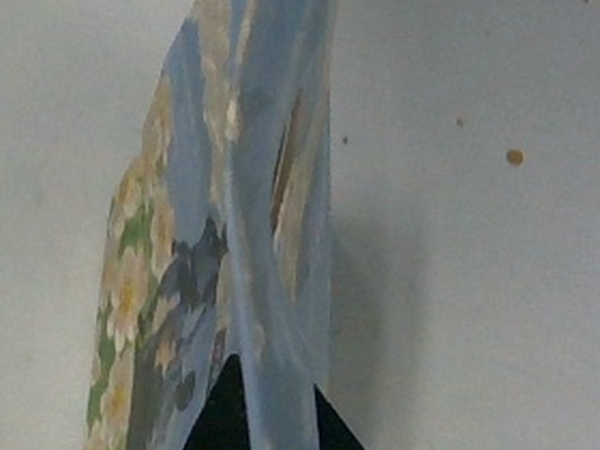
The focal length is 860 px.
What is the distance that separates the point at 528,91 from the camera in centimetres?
26.6

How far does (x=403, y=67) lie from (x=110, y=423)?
0.439ft

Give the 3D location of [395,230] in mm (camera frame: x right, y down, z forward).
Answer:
(25, 1, 242)

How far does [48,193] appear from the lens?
0.231m

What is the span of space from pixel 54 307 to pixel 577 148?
156 millimetres

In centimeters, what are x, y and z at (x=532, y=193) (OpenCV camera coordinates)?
(6.5, -0.9, 25.4)

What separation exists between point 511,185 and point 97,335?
123 millimetres

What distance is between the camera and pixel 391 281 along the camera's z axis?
0.237 meters

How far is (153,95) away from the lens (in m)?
0.249

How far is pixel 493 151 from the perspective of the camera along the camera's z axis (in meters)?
0.257

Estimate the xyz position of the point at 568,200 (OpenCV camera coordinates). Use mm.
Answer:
(75, -7, 255)

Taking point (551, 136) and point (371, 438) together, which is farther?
point (551, 136)

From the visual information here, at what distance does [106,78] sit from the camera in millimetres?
246

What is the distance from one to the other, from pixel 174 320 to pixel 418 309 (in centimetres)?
9.7

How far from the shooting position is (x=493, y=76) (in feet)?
0.873

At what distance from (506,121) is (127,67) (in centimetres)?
11.3

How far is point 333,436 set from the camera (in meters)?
0.081

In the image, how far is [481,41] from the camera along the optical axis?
0.884 feet
